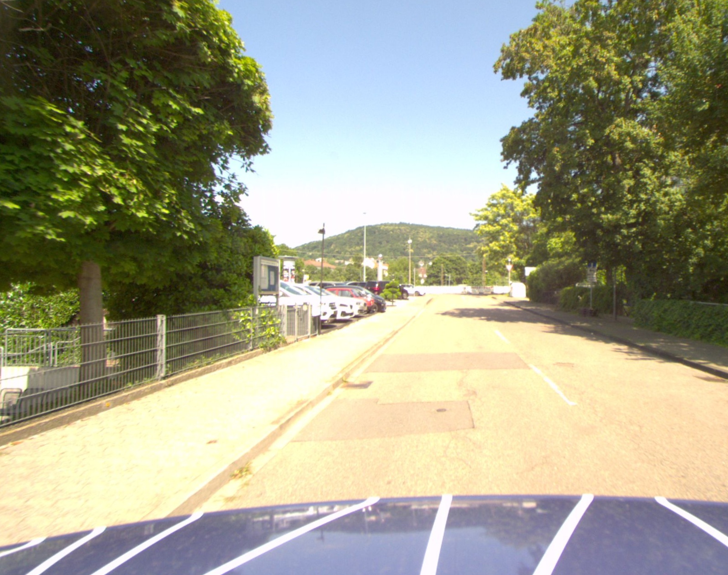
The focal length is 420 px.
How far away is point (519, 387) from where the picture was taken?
779 centimetres

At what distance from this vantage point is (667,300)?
13.0 meters

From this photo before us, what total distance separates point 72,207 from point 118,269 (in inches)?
63.2

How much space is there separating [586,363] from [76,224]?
35.3ft

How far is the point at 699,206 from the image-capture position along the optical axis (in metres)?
7.55

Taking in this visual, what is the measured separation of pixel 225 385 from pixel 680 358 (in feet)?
37.1

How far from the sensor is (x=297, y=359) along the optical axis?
9497 millimetres

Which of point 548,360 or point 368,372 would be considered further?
point 548,360

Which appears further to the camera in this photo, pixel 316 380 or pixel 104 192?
pixel 316 380

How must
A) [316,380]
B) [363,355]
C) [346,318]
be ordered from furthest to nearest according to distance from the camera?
[346,318]
[363,355]
[316,380]

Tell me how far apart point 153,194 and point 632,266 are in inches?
564

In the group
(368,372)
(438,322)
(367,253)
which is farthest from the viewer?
(367,253)

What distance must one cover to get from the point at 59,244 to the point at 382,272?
43.1 meters

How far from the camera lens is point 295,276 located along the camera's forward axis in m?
48.7

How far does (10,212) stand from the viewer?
470 centimetres

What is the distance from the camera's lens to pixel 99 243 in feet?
19.4

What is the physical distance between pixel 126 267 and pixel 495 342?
11780 millimetres

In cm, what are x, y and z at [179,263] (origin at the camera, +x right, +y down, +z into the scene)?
(-265, -35, 697)

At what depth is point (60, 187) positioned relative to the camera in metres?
4.74

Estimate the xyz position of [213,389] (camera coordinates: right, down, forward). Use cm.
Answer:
(-223, 158, 707)

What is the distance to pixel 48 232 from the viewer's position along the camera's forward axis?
4.84m

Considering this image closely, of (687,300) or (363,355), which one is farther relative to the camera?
(687,300)

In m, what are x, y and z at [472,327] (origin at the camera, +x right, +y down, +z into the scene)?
(5.36, 1.97, 19.57)
